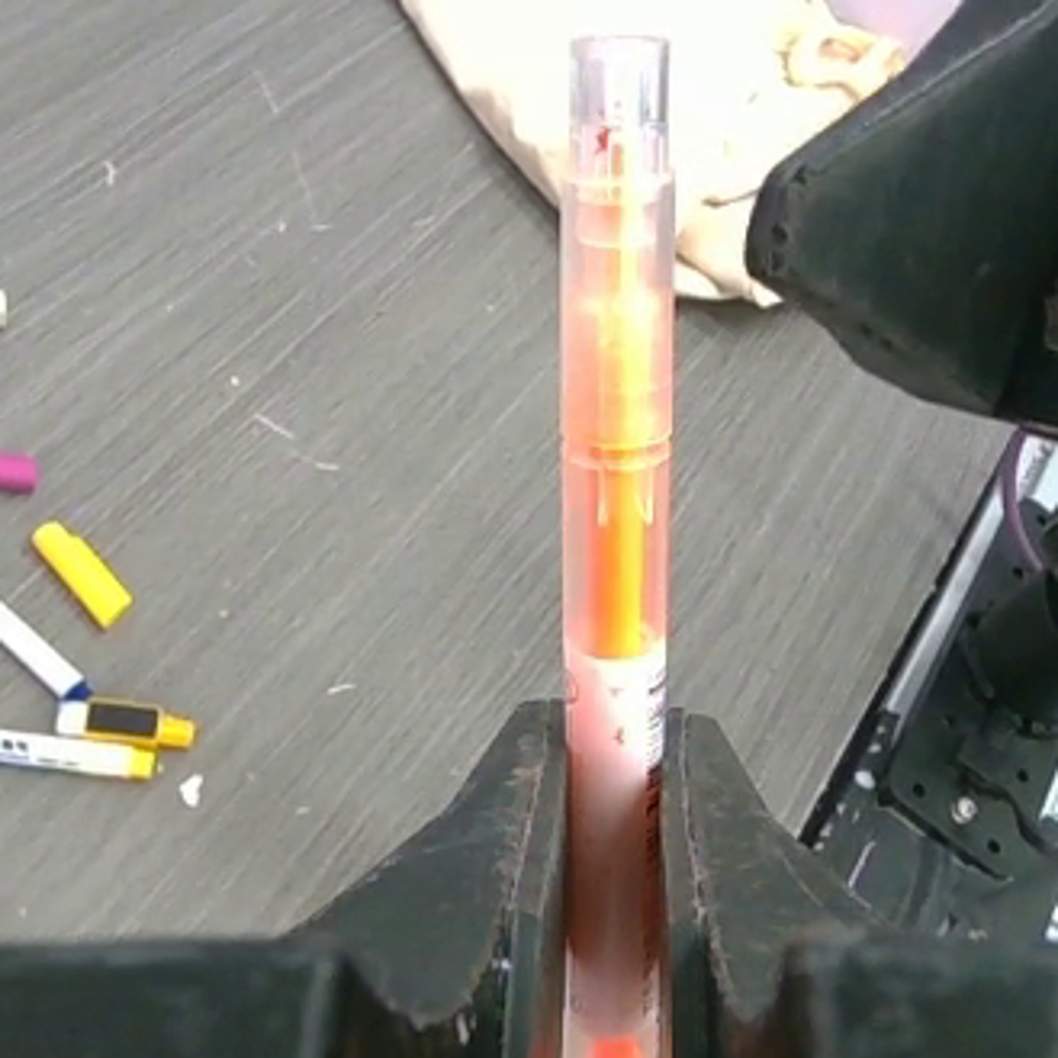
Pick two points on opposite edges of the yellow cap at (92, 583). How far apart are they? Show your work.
True size ≈ 4.2 cm
Endpoints: (43, 525), (120, 616)
Apparent size = sqrt((120 - 43)^2 + (616 - 525)^2) = 119 px
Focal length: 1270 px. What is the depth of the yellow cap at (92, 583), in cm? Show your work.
Depth = focal length * true size / apparent size = 1270 * 4.2 / 119 = 44.8 cm
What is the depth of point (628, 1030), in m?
0.135
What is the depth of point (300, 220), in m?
0.555
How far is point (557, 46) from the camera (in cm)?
61.2
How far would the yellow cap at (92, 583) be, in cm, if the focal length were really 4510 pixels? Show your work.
Depth = focal length * true size / apparent size = 4510 * 4.2 / 119 = 159.2 cm
